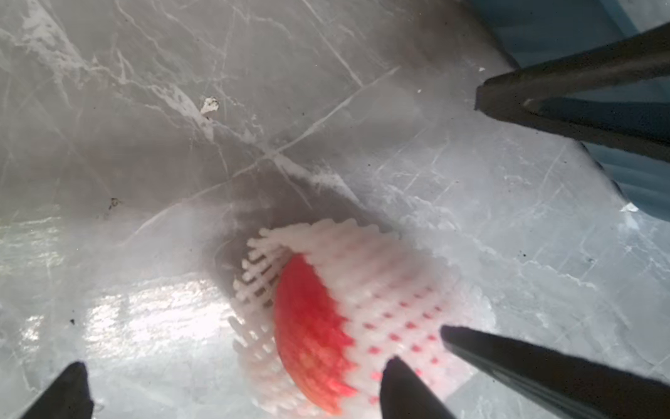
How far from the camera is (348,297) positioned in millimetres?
147

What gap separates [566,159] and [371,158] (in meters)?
0.115

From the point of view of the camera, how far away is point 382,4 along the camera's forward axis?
18.8 cm

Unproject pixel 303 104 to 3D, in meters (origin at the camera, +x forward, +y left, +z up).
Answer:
(0.181, 0.015, 0.043)

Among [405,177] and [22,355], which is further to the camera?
[405,177]

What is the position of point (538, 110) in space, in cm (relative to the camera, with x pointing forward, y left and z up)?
(14.5, -6.1, 3.0)

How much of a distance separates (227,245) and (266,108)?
0.057 m

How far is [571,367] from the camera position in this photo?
11.5 cm

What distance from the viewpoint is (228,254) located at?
7.01 inches

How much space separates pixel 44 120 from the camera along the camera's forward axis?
0.135 m

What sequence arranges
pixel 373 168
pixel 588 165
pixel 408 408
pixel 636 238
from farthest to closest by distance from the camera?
pixel 636 238
pixel 588 165
pixel 373 168
pixel 408 408

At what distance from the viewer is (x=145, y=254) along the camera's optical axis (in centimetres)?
16.2

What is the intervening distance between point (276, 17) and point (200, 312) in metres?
0.121

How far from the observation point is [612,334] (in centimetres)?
29.3

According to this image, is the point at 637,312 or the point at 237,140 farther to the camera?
the point at 637,312

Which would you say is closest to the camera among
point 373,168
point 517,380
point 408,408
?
point 408,408

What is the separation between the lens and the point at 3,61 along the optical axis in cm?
12.4

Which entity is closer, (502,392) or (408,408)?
(408,408)

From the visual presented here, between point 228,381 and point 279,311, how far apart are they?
0.182 feet

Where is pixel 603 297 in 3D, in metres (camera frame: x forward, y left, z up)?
(0.285, -0.144, -0.042)

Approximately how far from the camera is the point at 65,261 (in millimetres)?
148

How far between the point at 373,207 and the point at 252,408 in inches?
3.95

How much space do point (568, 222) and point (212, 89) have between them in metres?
0.203
